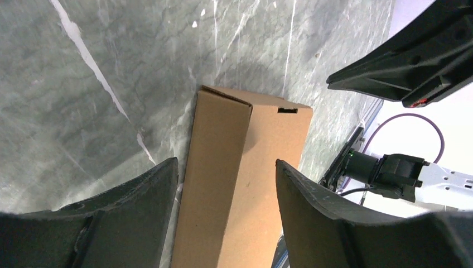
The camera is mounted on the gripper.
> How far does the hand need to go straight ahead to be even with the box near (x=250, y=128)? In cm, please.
1.9
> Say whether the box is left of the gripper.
no
